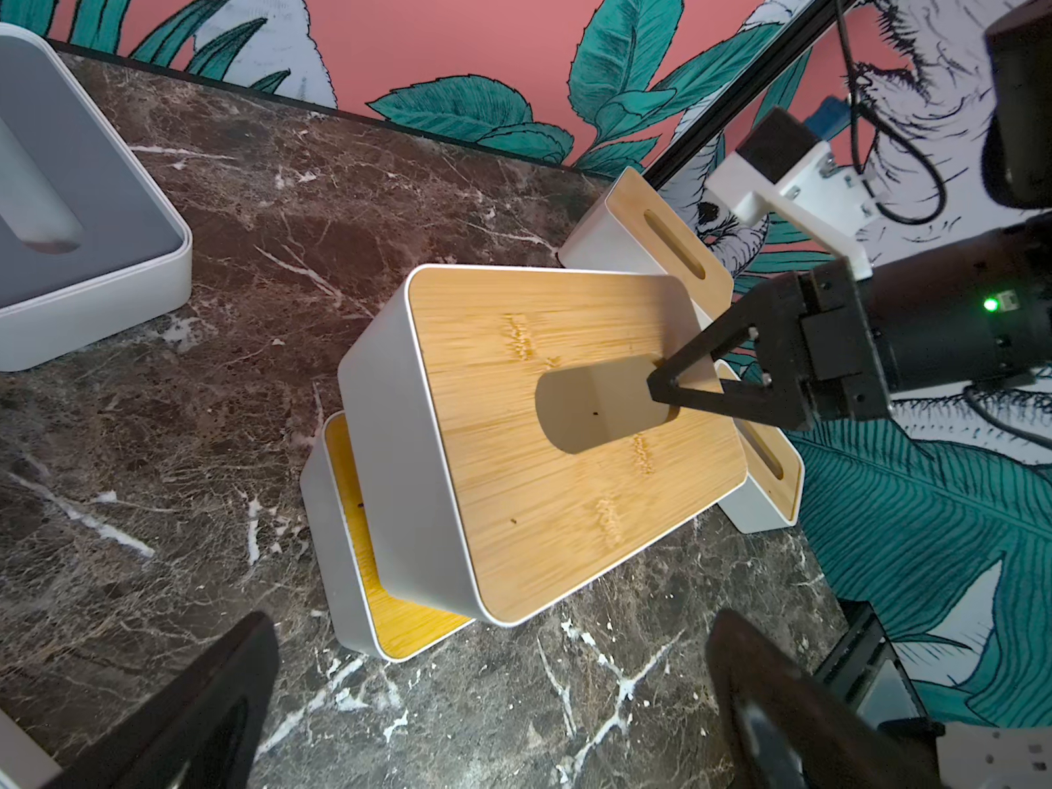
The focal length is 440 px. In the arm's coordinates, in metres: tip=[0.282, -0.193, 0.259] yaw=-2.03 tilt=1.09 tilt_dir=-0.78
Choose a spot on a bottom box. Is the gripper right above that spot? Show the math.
Bottom box: at (382, 626)
Where the gripper would land: (286, 653)
Offset right in the image ≈ 0.027 m
Offset up in the image ≈ 0.010 m
Image right, in the arm's axes = (cos(yaw), sin(yaw)) = (cos(-2.03), sin(-2.03)) = (-0.443, -0.896)
Image up, in the arm's axes = (-sin(yaw), cos(yaw)) = (0.896, -0.443)
Move = offset right × image right + offset up × image up = 0.027 × (-0.443, -0.896) + 0.010 × (0.896, -0.443) = (-0.003, -0.029) m
Target = tip + move = (0.282, -0.193) + (-0.003, -0.029) = (0.279, -0.222) m
Distance to move = √((-0.003)² + (-0.029)²) = 0.029 m
Lined up (within 0.02 m)? 0.029 ≥ 0.02, so no
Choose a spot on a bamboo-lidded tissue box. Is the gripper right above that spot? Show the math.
Bamboo-lidded tissue box: at (526, 467)
Where the gripper would land: (286, 653)
Offset right in the image ≈ 0.044 m
Offset up in the image ≈ 0.057 m
Image right, in the arm's axes = (cos(yaw), sin(yaw)) = (cos(-2.03), sin(-2.03)) = (-0.443, -0.896)
Image up, in the arm's axes = (-sin(yaw), cos(yaw)) = (0.896, -0.443)
Move = offset right × image right + offset up × image up = 0.044 × (-0.443, -0.896) + 0.057 × (0.896, -0.443) = (0.032, -0.065) m
Target = tip + move = (0.282, -0.193) + (0.032, -0.065) = (0.314, -0.258) m
Distance to move = √(0.032² + (-0.065)²) = 0.072 m
Lined up (within 0.02 m)? 0.072 ≥ 0.02, so no
